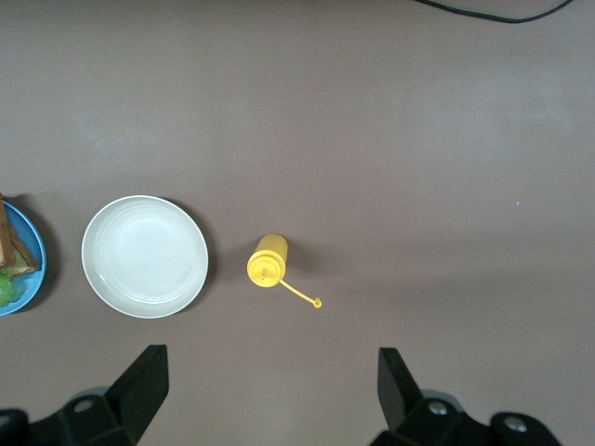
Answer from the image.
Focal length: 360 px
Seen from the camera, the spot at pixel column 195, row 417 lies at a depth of 0.631 m.
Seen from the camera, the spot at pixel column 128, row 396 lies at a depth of 0.116 m.
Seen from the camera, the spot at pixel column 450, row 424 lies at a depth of 0.098 m.
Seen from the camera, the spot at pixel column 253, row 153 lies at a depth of 0.563 m.
